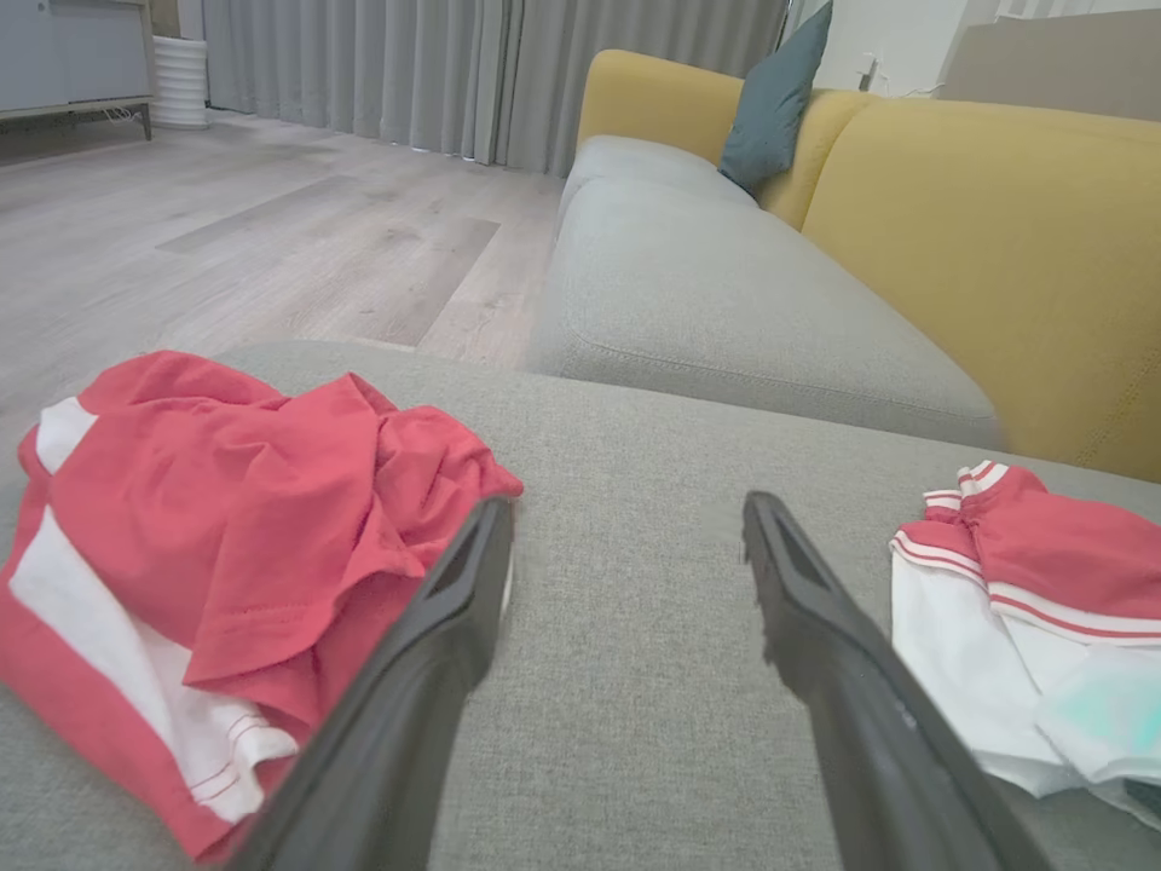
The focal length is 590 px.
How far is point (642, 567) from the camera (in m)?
0.271
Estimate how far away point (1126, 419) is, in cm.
61.4
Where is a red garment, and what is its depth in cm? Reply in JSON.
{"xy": [244, 512], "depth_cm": 19.2}
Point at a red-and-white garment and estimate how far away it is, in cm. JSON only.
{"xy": [1104, 673], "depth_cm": 25.1}
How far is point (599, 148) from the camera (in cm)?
199.2
